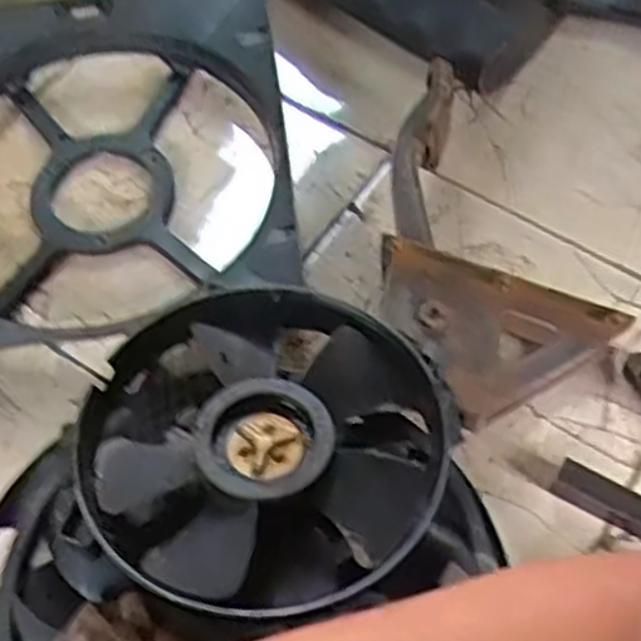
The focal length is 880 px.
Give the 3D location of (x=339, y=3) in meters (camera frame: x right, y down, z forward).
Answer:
(0.024, -0.367, 1.059)

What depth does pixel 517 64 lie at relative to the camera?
1.026 metres

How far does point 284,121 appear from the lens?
3.273 ft

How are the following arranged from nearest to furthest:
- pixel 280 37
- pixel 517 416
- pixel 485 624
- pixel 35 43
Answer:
1. pixel 485 624
2. pixel 517 416
3. pixel 35 43
4. pixel 280 37

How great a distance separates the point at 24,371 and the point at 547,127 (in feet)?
2.042

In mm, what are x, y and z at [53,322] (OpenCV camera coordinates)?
(-270, 3, 905)

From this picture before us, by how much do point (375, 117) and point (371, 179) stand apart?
180 millimetres

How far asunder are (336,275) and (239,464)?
28.4 cm

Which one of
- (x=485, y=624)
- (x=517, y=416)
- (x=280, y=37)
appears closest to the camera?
(x=485, y=624)

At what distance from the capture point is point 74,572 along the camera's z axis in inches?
27.96

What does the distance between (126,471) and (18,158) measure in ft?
1.440

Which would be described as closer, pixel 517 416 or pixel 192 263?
pixel 517 416

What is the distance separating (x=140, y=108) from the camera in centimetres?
102.0

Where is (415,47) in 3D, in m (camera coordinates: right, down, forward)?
(0.107, -0.304, 1.012)

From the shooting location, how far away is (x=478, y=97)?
3.342 ft

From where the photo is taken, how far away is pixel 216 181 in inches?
39.16

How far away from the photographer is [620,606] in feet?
1.119

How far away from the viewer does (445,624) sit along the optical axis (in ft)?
1.208

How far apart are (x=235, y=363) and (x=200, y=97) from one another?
1.295ft

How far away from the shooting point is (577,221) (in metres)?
0.942

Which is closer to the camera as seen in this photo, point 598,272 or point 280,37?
point 598,272

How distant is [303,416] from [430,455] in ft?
0.390
